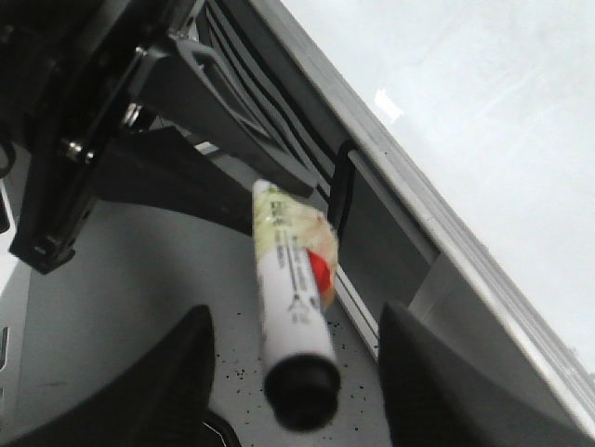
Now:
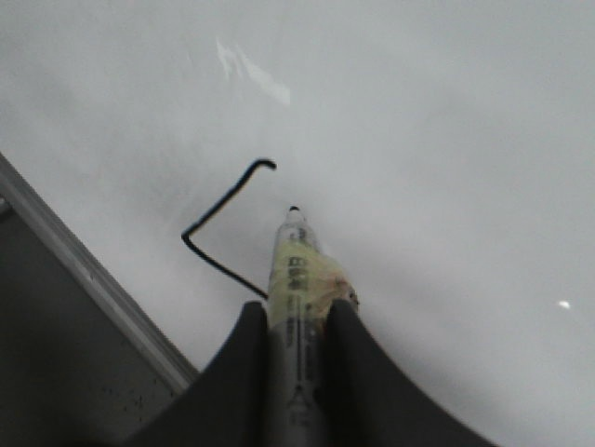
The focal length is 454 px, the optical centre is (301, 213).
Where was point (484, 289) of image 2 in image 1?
out of view
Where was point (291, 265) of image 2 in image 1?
moved
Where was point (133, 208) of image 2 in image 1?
[452, 91]
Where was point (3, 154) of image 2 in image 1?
[320, 47]
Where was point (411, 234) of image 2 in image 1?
out of view
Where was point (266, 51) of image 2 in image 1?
out of view
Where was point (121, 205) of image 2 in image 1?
[439, 89]
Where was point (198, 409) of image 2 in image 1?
on the gripper
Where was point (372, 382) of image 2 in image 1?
on the gripper
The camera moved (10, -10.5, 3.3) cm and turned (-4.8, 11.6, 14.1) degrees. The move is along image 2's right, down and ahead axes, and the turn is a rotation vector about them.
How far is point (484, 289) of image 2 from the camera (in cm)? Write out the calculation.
Match in image 1: out of view, so can't triangulate
Depth by eye ≈ 16.8 cm
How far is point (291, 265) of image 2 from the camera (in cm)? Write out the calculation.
Match in image 1: it moved, so can't triangulate
Depth by eye ≈ 13.1 cm
